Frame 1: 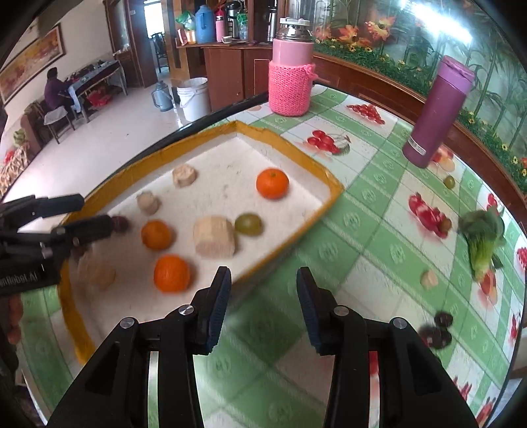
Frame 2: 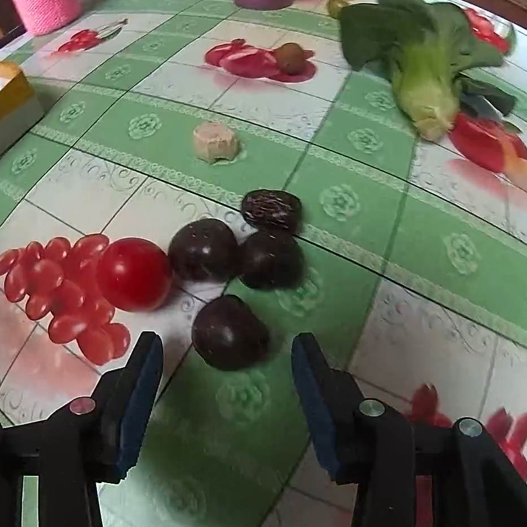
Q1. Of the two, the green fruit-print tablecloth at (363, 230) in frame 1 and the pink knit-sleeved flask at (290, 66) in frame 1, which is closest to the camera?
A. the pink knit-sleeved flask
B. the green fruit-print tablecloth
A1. B. the green fruit-print tablecloth

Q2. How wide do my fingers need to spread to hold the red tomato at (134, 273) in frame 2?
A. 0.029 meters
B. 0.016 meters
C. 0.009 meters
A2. A. 0.029 meters

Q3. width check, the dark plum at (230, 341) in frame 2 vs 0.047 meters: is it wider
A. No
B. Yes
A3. A. No

